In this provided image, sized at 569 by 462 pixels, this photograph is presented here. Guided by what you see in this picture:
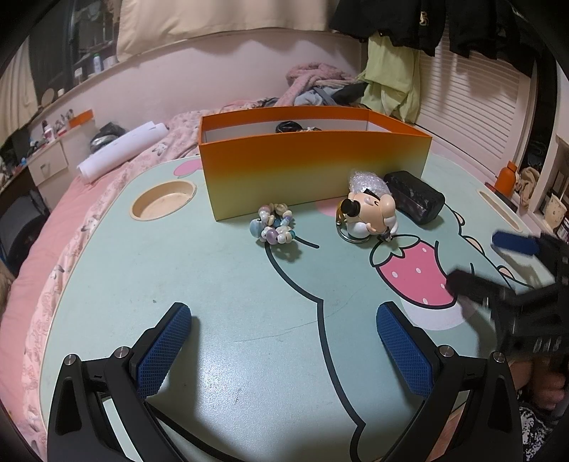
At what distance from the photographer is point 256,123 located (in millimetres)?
241

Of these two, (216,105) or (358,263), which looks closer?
(358,263)

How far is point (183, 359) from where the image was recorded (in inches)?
3.64

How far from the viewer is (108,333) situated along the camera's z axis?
96 millimetres

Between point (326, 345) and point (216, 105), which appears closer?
point (326, 345)

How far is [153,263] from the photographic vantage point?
142mm

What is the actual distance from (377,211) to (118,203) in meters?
0.278

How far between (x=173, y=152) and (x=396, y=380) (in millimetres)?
817

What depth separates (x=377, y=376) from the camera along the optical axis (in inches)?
3.41

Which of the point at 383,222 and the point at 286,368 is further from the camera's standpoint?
the point at 383,222

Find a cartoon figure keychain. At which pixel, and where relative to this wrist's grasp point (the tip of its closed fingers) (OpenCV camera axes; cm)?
(366, 216), offset (5.6, -5.1, 1.1)

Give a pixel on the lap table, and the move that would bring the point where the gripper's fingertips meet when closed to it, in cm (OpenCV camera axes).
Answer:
(213,372), offset (-3.4, 2.9, -4.1)

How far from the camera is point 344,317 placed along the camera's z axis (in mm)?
113

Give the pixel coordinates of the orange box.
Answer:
[313, 166]

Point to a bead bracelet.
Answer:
(274, 227)

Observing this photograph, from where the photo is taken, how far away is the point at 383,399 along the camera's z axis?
7.7 cm

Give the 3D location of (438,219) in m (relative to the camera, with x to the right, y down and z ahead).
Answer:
(0.158, -0.023, 0.183)

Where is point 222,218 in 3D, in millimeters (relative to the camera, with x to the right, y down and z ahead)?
(-51, -19, 175)

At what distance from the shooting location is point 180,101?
103.4cm

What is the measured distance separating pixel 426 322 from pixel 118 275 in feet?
0.708

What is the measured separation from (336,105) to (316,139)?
0.891 m
